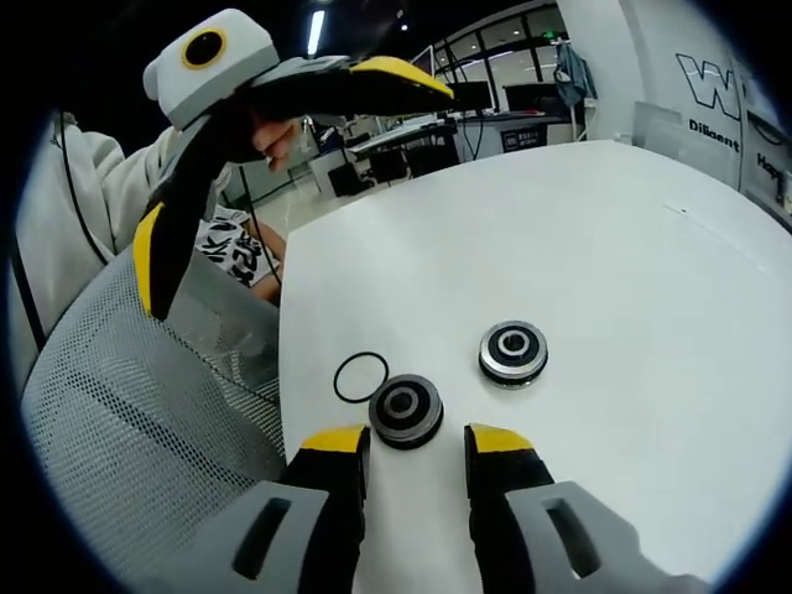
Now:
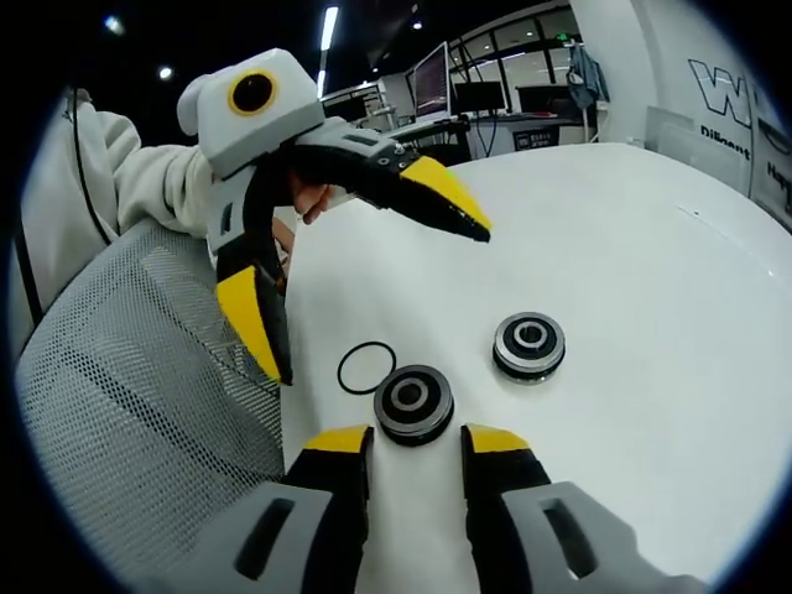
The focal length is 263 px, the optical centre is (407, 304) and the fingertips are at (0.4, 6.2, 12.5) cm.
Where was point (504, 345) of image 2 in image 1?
[489, 354]
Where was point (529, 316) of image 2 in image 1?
[512, 324]
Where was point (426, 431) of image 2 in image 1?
[418, 436]
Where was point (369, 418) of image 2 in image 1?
[365, 421]
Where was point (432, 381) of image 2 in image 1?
[422, 390]
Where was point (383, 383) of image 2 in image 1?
[376, 391]
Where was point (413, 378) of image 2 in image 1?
[405, 387]
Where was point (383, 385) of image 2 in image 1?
[376, 393]
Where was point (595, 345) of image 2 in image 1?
[579, 349]
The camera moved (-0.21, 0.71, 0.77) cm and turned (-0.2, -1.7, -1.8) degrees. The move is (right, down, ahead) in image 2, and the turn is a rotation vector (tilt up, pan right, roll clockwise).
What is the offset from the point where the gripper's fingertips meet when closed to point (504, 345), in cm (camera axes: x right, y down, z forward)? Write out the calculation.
Same point in image 1: (489, 354)
Lens distortion: too large to triangulate
Estimated depth ~ 13.7 cm
Right of the camera ~ 5.3 cm
Down from the camera ~ 2.3 cm
From the fingertips = (right, down, depth) - fingertips = (5.3, 2.3, 13.7) - (0.4, 6.2, 12.5) = (4.9, -3.9, 1.2) cm
Between the fingers? no
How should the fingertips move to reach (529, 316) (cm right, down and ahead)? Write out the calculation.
Same point in image 1: (512, 324)
Lens distortion: small
Without the rotation = (512, 324) rotated by (0.2, 1.7, 1.8) degrees = (520, 327)
Shift in y = 327 - 316 = 11 px
Pixels from centre = 327 - 304 = 23 px
Depth = (focal length * move down - pixels from centre * move ahead) / shift = (263 * 0.71 - 23 * 0.77) / 11 = (186.73 - 17.71) / 11 = 169.02 / 11 = 15.4 cm
Right of the camera ~ 7.7 cm
Down from the camera ~ 0.8 cm
From the fingertips = (right, down, depth) - fingertips = (7.7, 0.8, 15.4) - (0.4, 6.2, 12.5) = (7.3, -5.4, 2.9) cm
Between the fingers? no
